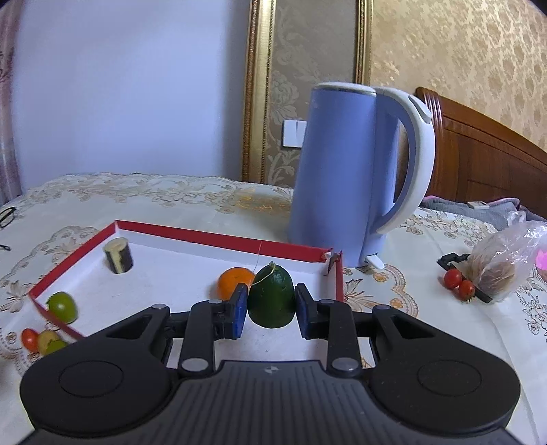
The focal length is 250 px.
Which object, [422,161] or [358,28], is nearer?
[422,161]

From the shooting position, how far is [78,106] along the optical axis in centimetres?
76.2

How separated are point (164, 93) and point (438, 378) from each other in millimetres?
1016

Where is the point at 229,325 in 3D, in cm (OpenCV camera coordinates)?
(-1.6, 3.7, 9.3)

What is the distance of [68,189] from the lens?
0.540 metres

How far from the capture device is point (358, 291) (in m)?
0.289

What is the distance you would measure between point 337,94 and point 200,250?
0.840 feet

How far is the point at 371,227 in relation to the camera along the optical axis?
30.3 centimetres

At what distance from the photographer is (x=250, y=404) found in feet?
0.144

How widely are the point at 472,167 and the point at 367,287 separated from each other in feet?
3.142

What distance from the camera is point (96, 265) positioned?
11.42 inches

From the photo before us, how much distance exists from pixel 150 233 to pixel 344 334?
0.326 metres

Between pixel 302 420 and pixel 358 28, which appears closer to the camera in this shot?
pixel 302 420

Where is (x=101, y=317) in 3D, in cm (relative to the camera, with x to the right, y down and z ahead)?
(-18.0, 9.5, 21.6)

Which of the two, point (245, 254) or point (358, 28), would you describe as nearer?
point (245, 254)

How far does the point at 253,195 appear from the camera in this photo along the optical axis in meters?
0.542

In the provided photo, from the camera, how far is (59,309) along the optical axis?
0.183 metres

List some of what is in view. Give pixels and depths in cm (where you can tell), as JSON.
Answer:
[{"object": "dark green fruit", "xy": [271, 297], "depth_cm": 12.6}, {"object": "plastic bag", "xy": [503, 263]}]
